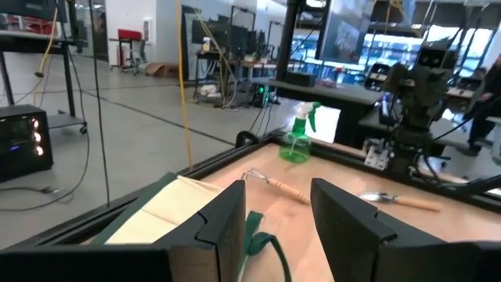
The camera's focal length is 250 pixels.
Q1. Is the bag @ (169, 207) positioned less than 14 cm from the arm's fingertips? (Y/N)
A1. N

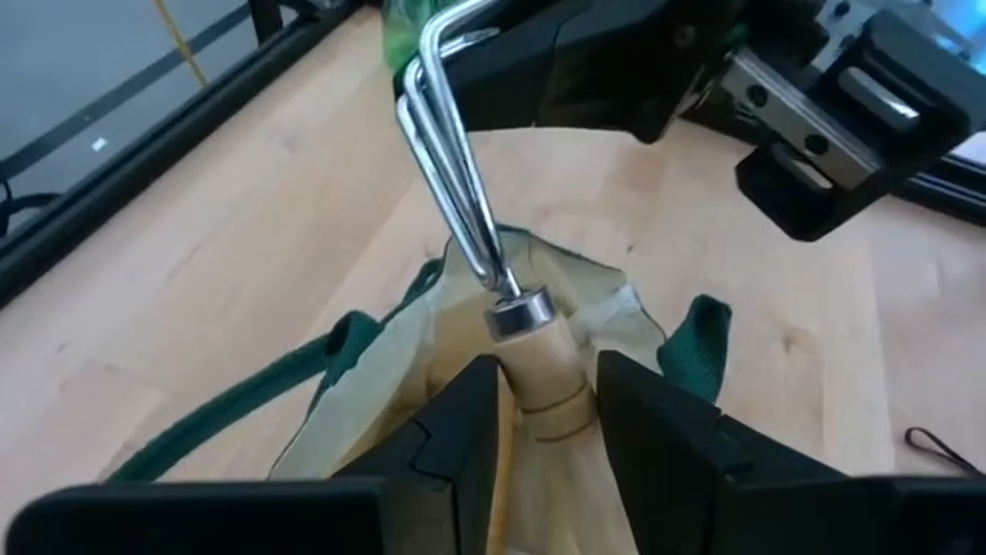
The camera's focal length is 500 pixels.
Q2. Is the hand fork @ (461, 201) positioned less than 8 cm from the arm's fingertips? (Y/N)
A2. Y

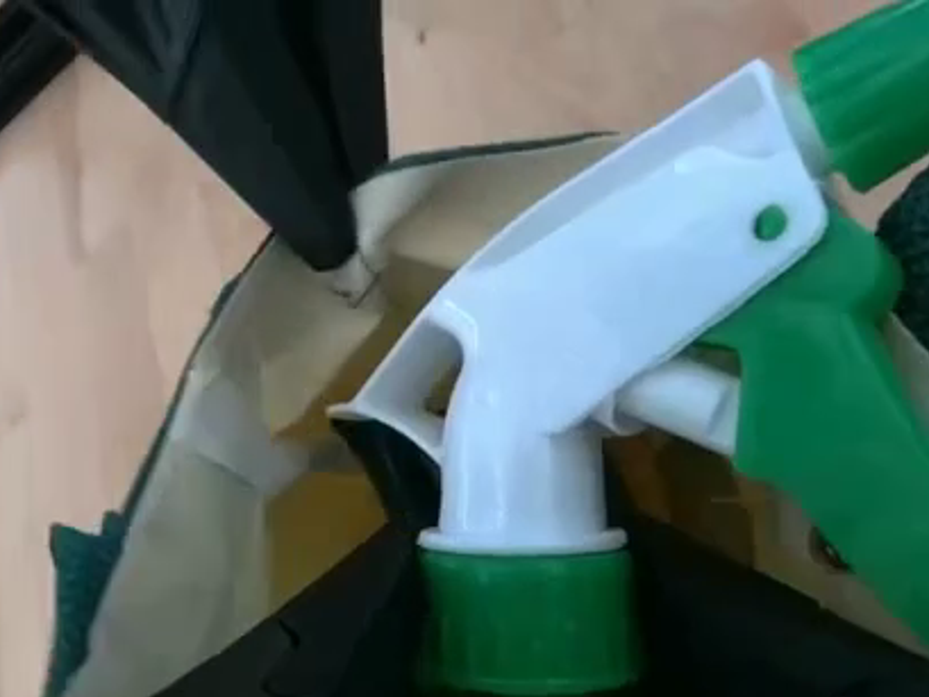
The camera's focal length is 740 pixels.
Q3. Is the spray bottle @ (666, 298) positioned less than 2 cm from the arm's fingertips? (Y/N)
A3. N

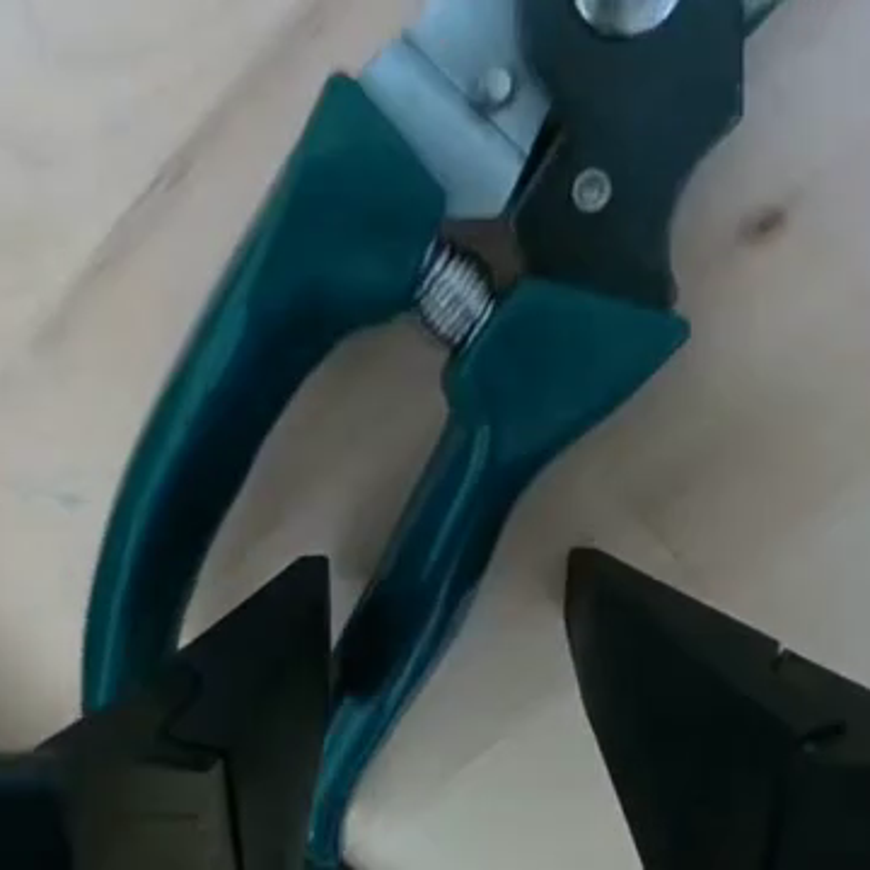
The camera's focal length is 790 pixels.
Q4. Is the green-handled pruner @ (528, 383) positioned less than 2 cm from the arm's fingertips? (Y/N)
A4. N

